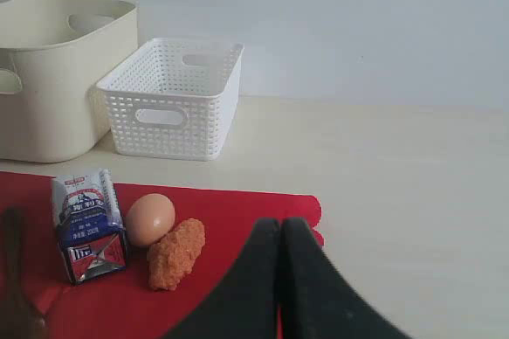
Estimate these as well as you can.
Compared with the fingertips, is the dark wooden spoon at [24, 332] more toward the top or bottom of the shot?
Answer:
bottom
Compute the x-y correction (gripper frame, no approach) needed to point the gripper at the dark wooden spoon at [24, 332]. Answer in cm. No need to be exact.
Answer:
17 cm to the left / 16 cm down
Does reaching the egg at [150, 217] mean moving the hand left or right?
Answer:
left
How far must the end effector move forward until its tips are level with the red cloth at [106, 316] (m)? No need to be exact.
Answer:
0.16 m
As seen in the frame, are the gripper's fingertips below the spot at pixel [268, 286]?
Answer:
nope
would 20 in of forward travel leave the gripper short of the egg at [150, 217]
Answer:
nope
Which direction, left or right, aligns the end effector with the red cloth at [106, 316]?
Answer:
left
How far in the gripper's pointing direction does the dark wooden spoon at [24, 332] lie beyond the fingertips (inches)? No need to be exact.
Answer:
5 in
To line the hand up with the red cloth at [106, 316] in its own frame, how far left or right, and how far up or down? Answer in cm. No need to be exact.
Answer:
13 cm to the left / 17 cm down
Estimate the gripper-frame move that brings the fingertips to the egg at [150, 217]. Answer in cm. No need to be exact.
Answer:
11 cm to the left / 13 cm down / 23 cm forward
